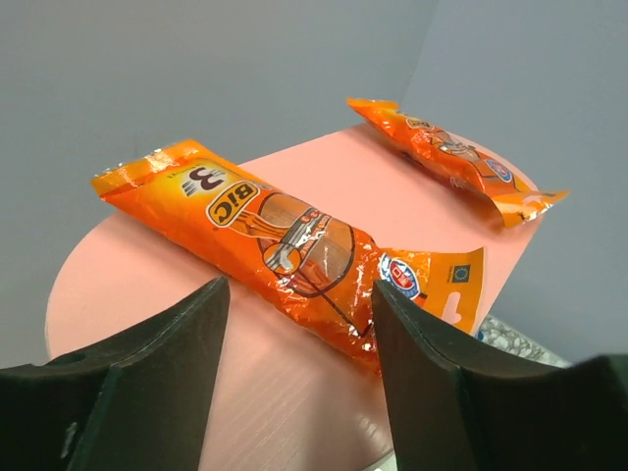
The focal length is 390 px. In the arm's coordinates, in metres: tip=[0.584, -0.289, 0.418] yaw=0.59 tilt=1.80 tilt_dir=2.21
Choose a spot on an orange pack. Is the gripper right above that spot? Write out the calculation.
Orange pack: at (310, 264)
Going straight down, the gripper lands at: (296, 304)
Gap right in the image ≈ 0.004 m
Gap up in the image ≈ 0.014 m
Image right, in the arm's axes = (cos(yaw), sin(yaw)) = (cos(0.59), sin(0.59)) = (0.831, 0.556)
Image up, in the arm's axes = (-sin(yaw), cos(yaw)) = (-0.556, 0.831)
Move = gap right × image right + gap up × image up = 0.004 × (0.831, 0.556) + 0.014 × (-0.556, 0.831) = (-0.004, 0.014) m
Target = tip + move = (0.584, -0.289) + (-0.004, 0.014) = (0.580, -0.275) m
Distance to move = √((-0.004)² + 0.014²) = 0.015 m
Lined up (within 0.02 m)? 0.015 < 0.02, so yes
